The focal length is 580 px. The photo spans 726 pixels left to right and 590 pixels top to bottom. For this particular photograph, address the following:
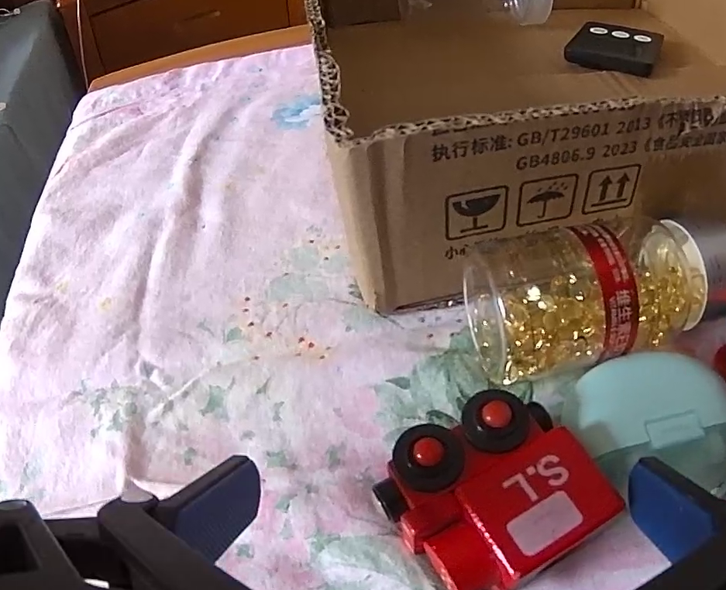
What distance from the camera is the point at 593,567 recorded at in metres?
0.141

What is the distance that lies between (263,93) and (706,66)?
269 millimetres

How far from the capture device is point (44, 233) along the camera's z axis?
0.875ft

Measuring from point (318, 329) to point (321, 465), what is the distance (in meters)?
0.052

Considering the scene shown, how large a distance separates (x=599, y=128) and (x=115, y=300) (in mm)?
196

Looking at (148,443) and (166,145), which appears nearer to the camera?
(148,443)

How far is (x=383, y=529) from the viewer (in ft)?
0.512

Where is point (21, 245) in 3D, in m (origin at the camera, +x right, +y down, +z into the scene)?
(-0.381, -0.059, 0.558)

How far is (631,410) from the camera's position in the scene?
0.148 m

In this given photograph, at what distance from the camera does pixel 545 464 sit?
5.36 inches

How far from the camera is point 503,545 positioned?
12.5 cm

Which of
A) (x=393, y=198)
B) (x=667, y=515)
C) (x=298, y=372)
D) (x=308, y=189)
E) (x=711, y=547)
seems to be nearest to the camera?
(x=711, y=547)

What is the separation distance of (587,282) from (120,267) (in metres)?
0.194

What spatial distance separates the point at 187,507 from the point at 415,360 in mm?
104

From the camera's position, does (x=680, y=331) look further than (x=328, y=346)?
No

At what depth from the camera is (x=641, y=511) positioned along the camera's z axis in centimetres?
11.6

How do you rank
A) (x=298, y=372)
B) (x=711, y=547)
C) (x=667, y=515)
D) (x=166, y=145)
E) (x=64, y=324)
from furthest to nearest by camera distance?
(x=166, y=145), (x=64, y=324), (x=298, y=372), (x=667, y=515), (x=711, y=547)

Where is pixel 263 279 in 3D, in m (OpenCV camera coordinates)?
(-0.040, -0.006, 0.229)

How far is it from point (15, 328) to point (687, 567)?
0.260 m

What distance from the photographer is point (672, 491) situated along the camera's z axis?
0.103 meters

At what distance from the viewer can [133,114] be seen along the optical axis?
33.3 cm

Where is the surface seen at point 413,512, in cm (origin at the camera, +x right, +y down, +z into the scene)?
(1.1, 5.4, 13.5)

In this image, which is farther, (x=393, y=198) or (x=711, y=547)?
(x=393, y=198)
